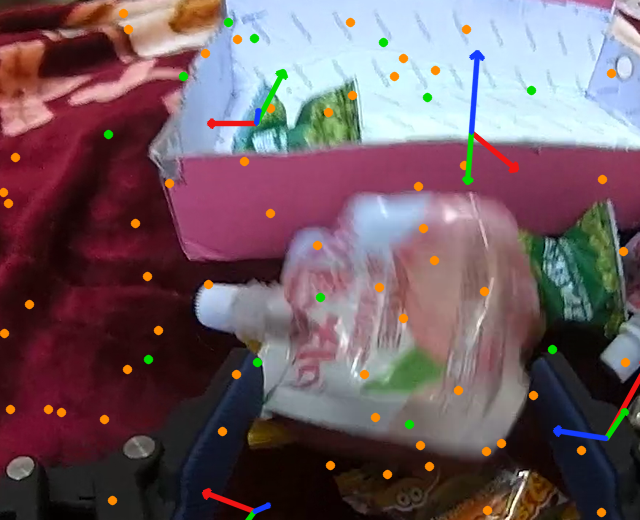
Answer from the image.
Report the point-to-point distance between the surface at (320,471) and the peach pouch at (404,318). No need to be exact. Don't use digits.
Fifty-six millimetres
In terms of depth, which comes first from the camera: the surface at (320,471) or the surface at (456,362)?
The surface at (456,362)
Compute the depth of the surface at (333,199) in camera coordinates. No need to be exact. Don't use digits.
One hundred fifty-three millimetres
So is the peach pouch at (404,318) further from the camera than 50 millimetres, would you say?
Yep
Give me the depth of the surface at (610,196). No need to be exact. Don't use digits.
One hundred fifty-five millimetres
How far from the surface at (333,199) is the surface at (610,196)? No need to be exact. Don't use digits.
One hundred fifteen millimetres
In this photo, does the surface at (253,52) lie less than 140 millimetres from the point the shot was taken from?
Nope
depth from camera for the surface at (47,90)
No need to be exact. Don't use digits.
Three hundred sixteen millimetres
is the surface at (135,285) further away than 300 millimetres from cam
Nope
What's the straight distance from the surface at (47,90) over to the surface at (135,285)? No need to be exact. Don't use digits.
Two hundred seventy millimetres
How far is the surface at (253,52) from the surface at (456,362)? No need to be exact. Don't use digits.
Two hundred forty-four millimetres
